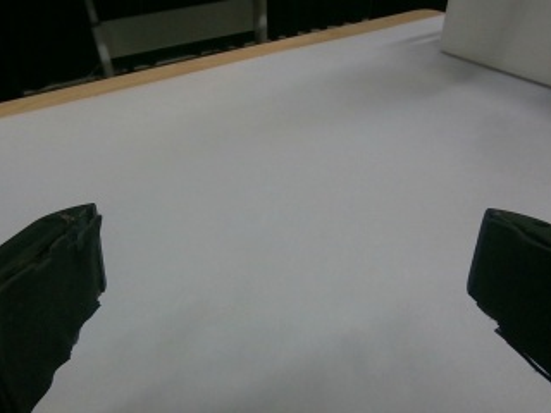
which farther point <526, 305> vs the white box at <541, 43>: The white box at <541, 43>
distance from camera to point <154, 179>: 264 mm
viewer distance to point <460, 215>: 236 mm
